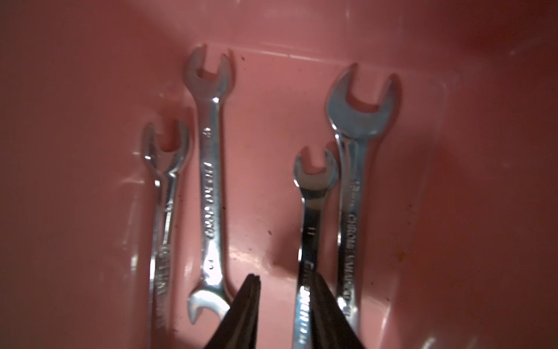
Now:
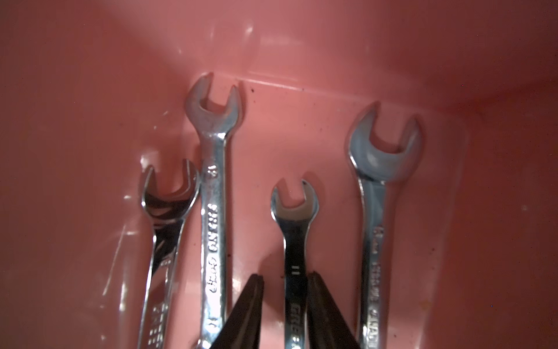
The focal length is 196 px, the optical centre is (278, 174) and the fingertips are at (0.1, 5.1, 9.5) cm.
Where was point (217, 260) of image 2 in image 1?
[214, 210]
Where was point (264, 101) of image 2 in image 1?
[253, 68]
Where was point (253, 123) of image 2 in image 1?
[244, 89]
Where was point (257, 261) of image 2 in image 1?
[251, 213]
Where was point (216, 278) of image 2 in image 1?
[213, 225]
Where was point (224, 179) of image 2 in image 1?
[218, 140]
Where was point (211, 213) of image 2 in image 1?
[207, 170]
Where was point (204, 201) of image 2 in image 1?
[201, 159]
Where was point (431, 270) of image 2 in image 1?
[407, 224]
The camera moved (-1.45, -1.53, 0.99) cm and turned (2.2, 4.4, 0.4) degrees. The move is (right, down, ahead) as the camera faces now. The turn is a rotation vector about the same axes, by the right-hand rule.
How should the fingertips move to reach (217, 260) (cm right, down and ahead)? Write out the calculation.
Same point in image 1: (214, 210)
Lens distortion: small
Corrected for the turn = (214, 210) rotated by (-2.2, -4.4, -0.4) degrees = (197, 220)
Disparity in y = 220 − 260 = -40 px
Pixels from centre = 220 − 174 = 46 px
Depth = (focal length × move down − pixels from centre × move ahead) ÷ disparity = (196 × (-1.53) − 46 × 0.99) ÷ (-40) = (-299.88 − 45.54) ÷ (-40) = -345.42 ÷ (-40) = 8.6 cm
Right of the camera ≈ -2.7 cm
Down from the camera ≈ 3.6 cm
Offset = (right, down, depth) − fingertips = (-2.7, 3.6, 8.6) − (0.1, 5.1, 9.5) = (-2.8, -1.5, -0.9) cm
Between the fingers? maybe
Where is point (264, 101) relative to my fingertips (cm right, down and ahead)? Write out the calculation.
Same point in image 1: (253, 68)
Lens distortion: small
Corrected for the turn = (253, 68) rotated by (-2.2, -4.4, -0.4) degrees = (237, 76)
Disparity in x = 237 − 264 = -27 px
Pixels from centre = 237 − 278 = -41 px
Depth = (focal length × move right − pixels from centre × move ahead) ÷ disparity = (196 × (-1.45) − (-41) × 0.99) ÷ (-27) = (-284.2 − (-40.59)) ÷ (-27) = -243.61 ÷ (-27) = 9.0 cm
Right of the camera ≈ -0.7 cm
Down from the camera ≈ -3.1 cm
Offset = (right, down, depth) − fingertips = (-0.7, -3.1, 9.0) − (0.1, 5.1, 9.5) = (-0.8, -8.2, -0.5) cm
Between the fingers? no
